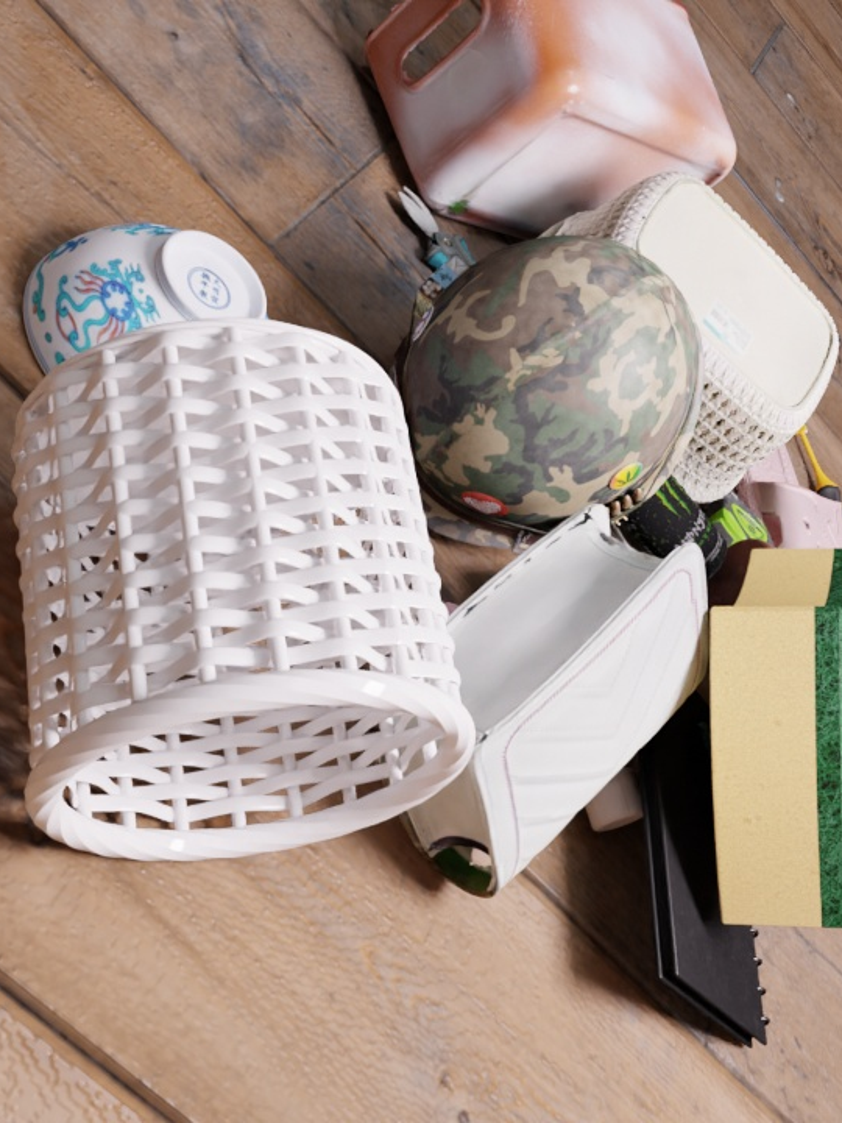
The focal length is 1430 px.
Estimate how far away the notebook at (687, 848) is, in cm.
93.0
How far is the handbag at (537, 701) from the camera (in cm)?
80.7
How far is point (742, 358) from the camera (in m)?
1.031
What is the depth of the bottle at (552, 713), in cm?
92.9
